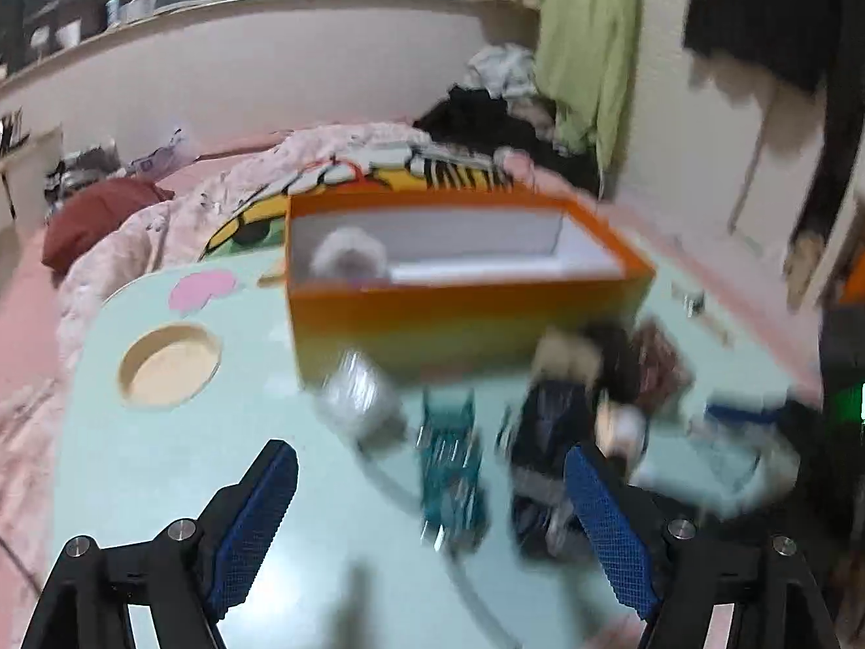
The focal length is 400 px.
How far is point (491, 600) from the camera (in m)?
0.143
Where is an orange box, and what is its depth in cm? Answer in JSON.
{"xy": [465, 305], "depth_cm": 20.2}
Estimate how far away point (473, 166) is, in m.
0.415
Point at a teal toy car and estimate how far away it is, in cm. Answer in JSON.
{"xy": [453, 477], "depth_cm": 16.4}
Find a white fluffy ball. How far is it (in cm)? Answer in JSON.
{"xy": [349, 258], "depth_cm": 28.0}
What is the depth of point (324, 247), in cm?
27.4
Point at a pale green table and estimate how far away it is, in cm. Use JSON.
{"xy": [169, 462], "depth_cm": 17.2}
